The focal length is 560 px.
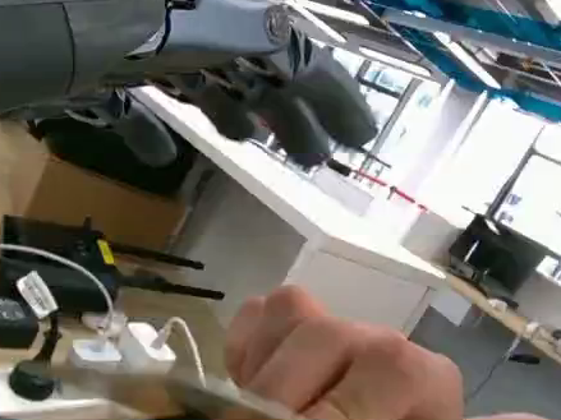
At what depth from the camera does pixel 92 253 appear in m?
0.655

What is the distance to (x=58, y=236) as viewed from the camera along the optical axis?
0.691m

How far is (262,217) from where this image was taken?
0.794 meters

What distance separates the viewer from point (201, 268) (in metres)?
0.871
